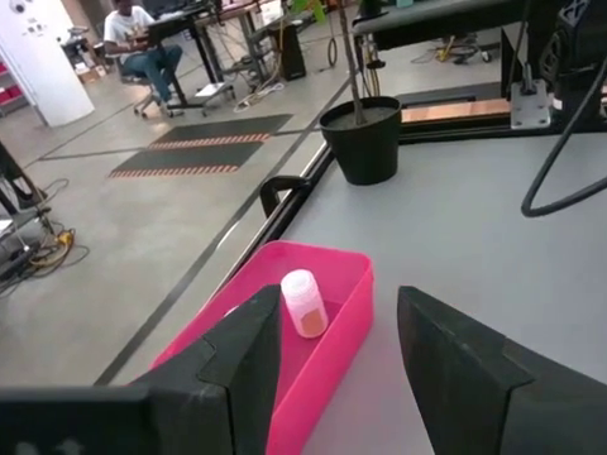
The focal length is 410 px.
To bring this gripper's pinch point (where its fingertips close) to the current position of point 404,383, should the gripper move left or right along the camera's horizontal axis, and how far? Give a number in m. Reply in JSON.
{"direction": "right", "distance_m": 0.071}

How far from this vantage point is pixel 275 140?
310.4 centimetres

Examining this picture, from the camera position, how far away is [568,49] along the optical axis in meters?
0.495

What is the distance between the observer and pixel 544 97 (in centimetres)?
62.4

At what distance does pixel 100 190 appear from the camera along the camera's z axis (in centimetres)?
321.3

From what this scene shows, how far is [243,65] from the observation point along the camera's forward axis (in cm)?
423.0

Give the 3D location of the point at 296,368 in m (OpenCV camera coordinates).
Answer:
(-0.006, 0.127, 0.367)

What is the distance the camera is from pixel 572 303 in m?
0.347

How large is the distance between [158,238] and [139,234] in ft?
0.570

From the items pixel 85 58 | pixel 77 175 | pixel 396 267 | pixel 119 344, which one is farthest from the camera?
pixel 85 58

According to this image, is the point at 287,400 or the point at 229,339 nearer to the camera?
the point at 229,339

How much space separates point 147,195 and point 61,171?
148.7cm

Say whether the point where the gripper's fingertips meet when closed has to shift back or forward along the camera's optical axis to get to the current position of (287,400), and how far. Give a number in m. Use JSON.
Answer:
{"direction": "forward", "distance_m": 0.163}

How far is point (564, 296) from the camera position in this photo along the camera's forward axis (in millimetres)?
356

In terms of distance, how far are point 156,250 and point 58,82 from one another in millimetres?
3375

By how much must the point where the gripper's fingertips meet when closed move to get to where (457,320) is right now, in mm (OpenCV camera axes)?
(21, -1, -26)

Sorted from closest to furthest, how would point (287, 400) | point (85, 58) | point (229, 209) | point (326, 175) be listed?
1. point (287, 400)
2. point (326, 175)
3. point (229, 209)
4. point (85, 58)

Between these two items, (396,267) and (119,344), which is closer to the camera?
(396,267)

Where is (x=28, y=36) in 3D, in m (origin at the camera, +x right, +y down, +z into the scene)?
(-2.816, -1.962, 4.163)

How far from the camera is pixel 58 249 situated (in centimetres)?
259.5

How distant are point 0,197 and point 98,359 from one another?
184.1cm

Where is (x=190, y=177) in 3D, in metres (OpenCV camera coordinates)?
(-0.819, -0.361, 2.967)

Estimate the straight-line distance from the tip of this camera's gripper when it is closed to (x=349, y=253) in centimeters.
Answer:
27.0

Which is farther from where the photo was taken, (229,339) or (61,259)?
(61,259)

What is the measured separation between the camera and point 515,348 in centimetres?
7.0

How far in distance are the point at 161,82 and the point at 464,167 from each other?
13.728ft

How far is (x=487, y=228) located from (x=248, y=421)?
1.457 ft
